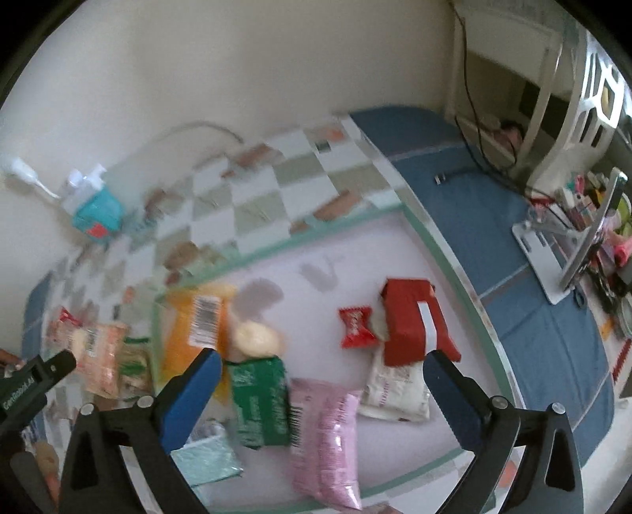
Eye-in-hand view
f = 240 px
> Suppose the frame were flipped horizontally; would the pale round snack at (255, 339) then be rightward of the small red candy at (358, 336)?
yes
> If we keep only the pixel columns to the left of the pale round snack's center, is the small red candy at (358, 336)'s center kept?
no
